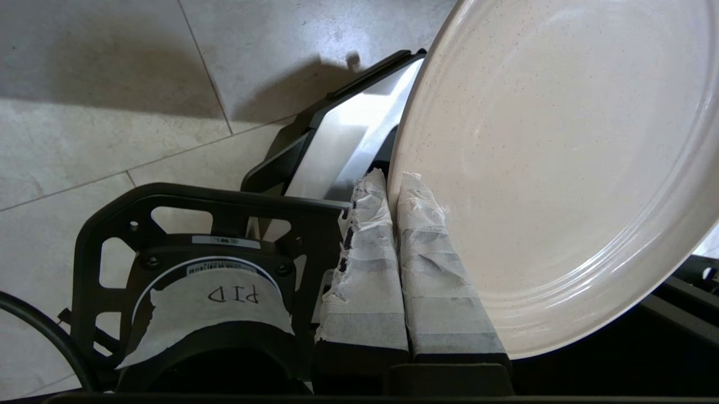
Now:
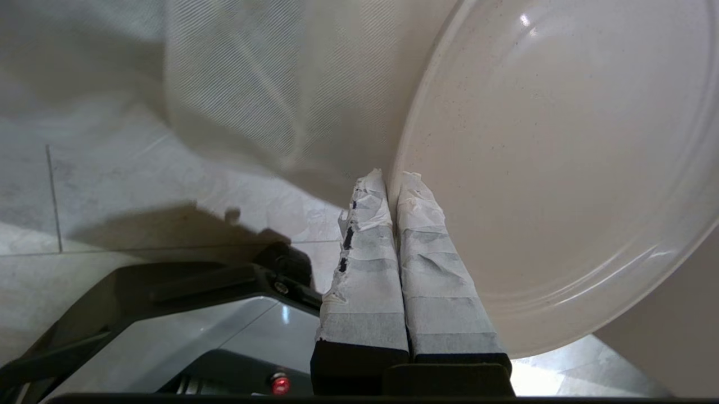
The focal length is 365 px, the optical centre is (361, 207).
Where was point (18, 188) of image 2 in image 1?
[185, 79]
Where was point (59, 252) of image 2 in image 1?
[231, 135]
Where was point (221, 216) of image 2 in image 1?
[344, 65]
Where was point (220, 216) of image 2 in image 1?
[343, 65]
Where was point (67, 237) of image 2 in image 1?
[232, 119]
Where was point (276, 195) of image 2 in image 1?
[385, 27]
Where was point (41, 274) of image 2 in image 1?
[225, 159]
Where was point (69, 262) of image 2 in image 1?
[240, 142]
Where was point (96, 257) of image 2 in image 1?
[259, 133]
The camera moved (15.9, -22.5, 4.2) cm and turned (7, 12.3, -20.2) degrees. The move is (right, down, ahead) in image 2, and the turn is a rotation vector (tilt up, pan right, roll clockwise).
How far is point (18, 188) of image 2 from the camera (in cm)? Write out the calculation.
In image 1: (185, 79)
Lens distortion: small
Without the rotation = (185, 79) rotated by (-7, -12.3, 20.2) degrees = (144, 44)
Shift in y = 44 − 188 = -144 px
Pixels from centre = 44 − 207 = -163 px
Depth = (focal length × move down − pixels from centre × move ahead) ÷ shift = (365 × (-22.5) − (-163) × 4.2) ÷ (-144) = (-8212.5 − (-684.6)) ÷ (-144) = -7527.9 ÷ (-144) = 52.3 cm
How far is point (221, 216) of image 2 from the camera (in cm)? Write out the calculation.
In image 1: (344, 65)
Lens distortion: small
Without the rotation = (344, 65) rotated by (-7, -12.3, 20.2) degrees = (310, 101)
Shift in y = 101 − 216 = -115 px
Pixels from centre = 101 − 207 = -106 px
Depth = (focal length × move down − pixels from centre × move ahead) ÷ shift = (365 × (-22.5) − (-106) × 4.2) ÷ (-115) = (-8212.5 − (-445.2)) ÷ (-115) = -7767.3 ÷ (-115) = 67.5 cm
